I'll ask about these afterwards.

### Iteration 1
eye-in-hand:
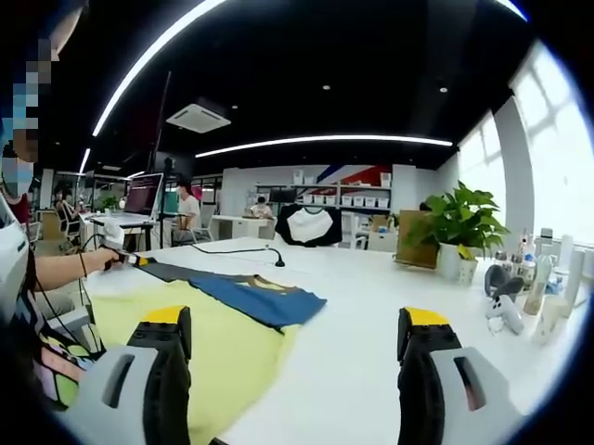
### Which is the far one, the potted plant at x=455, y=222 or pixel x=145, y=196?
Pixel x=145, y=196

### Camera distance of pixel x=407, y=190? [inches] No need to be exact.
178 inches

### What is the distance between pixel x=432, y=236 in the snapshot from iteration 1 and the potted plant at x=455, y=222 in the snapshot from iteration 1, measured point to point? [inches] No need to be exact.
5 inches


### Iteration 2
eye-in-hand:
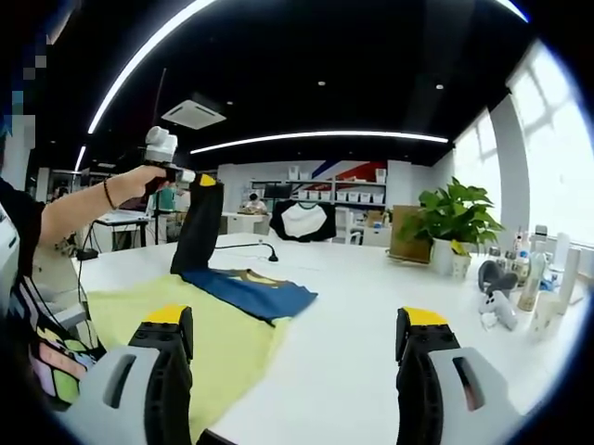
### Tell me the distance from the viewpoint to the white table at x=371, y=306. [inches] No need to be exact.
15 inches

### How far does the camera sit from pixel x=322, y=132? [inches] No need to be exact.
145 inches

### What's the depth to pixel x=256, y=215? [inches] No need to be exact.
166 inches

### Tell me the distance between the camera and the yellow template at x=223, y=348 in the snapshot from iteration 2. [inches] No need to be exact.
8 inches

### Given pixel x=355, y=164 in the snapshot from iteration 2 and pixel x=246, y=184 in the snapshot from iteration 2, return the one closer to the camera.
Pixel x=355, y=164 in the snapshot from iteration 2

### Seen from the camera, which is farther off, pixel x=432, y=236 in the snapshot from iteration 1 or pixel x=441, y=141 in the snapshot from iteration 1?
Pixel x=441, y=141 in the snapshot from iteration 1

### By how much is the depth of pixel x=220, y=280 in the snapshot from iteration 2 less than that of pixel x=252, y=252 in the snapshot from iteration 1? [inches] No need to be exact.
18 inches

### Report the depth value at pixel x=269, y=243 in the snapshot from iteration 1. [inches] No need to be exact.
48 inches

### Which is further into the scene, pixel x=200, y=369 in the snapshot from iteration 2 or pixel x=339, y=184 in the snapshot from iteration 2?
Pixel x=339, y=184 in the snapshot from iteration 2

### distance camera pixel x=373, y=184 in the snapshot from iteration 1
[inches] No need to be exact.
194 inches

